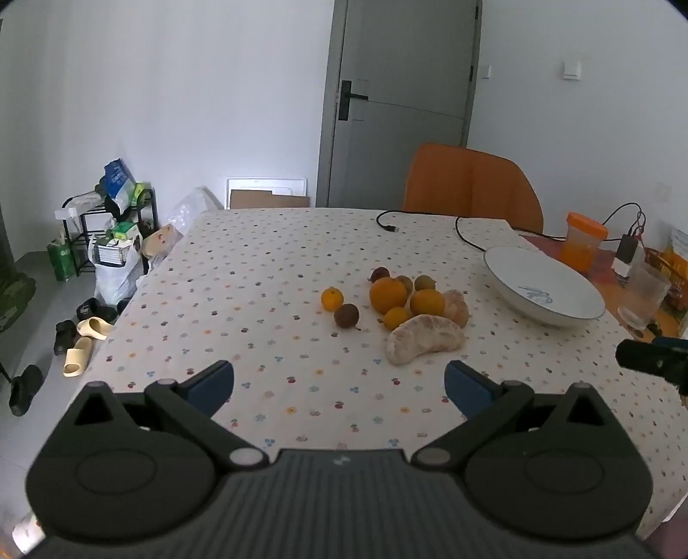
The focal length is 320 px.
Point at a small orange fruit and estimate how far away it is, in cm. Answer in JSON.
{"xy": [388, 293], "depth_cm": 34.4}
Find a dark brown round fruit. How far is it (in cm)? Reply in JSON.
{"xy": [347, 313], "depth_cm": 32.1}
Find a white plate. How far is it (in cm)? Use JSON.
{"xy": [533, 282], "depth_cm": 45.0}
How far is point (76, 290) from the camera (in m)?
1.478
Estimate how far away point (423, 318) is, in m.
0.319
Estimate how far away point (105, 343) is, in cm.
25.9
